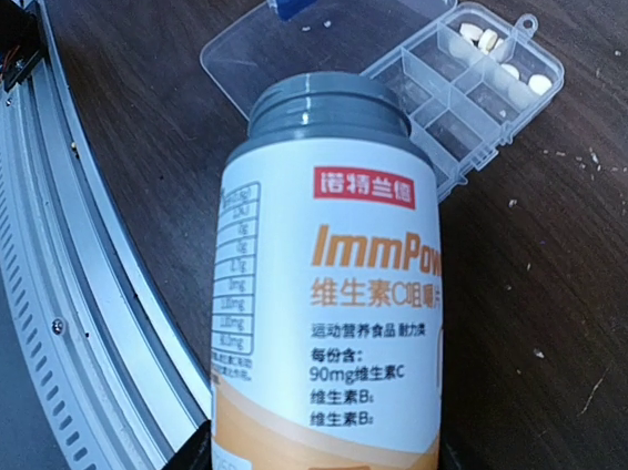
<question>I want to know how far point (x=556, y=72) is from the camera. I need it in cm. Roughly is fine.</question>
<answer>I'd say 14 cm.</answer>
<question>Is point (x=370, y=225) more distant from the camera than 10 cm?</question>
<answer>Nope</answer>
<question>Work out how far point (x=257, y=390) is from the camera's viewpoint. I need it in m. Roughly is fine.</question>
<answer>It's roughly 0.06 m from the lens.</answer>
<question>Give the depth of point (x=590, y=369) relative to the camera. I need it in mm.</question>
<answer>It's about 118 mm away.</answer>
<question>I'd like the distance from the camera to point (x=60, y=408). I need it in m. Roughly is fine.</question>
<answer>0.18 m, roughly.</answer>
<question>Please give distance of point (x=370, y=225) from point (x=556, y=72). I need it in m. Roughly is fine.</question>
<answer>Looks like 0.15 m.</answer>
